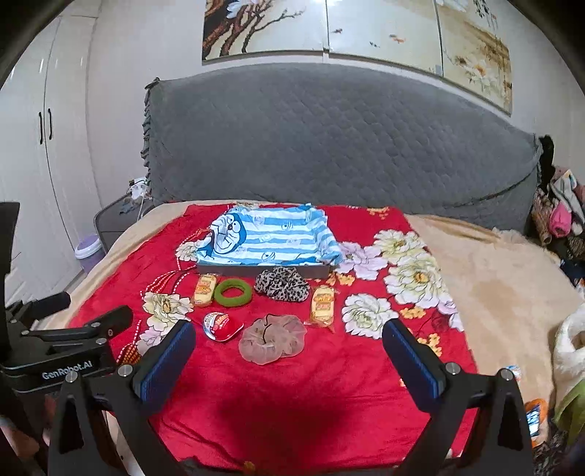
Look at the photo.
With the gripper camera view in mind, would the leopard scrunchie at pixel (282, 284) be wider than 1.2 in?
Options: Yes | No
Yes
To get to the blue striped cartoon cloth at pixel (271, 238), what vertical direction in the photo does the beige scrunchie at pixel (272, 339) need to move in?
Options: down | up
up
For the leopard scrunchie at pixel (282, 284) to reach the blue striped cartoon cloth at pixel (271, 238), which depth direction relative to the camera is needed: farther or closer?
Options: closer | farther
farther
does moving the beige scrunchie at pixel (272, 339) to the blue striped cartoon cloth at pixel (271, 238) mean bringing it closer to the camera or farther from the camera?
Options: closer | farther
farther
